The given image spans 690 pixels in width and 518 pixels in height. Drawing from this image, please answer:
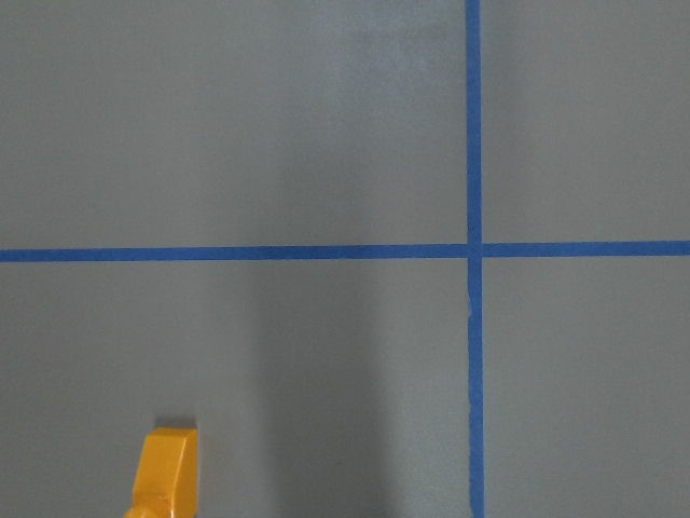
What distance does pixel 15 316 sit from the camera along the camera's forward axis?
395mm

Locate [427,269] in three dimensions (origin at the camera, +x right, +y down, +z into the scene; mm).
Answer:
(58, 9, 357)

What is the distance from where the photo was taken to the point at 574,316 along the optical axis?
34.5cm

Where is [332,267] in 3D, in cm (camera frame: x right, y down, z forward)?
(-1.0, 0.7, 36.5)

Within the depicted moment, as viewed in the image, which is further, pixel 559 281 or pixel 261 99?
pixel 261 99

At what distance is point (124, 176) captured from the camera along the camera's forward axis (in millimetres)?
384

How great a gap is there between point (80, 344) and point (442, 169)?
1.007 feet

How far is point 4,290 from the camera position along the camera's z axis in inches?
15.59

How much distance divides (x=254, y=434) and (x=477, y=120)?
280mm

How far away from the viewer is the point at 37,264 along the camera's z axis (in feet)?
1.289

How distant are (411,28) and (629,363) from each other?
0.917 feet

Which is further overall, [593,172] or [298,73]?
[298,73]

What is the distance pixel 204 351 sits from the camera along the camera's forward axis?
0.376m

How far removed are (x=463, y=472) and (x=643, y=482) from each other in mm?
121

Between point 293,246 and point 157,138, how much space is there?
0.441 ft

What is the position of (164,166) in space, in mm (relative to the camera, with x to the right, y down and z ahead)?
(-139, -69, 380)

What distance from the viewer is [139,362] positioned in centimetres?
38.2

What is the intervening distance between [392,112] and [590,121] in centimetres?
13.6

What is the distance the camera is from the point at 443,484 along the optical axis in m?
0.355

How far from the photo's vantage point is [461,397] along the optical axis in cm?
35.4
